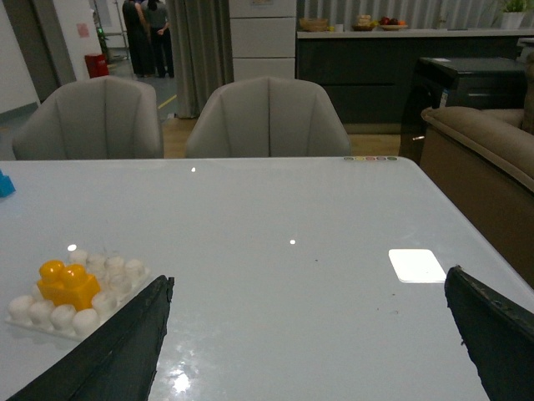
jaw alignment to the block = 25 centimetres left, then 22 centimetres down
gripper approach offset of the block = 22 centimetres
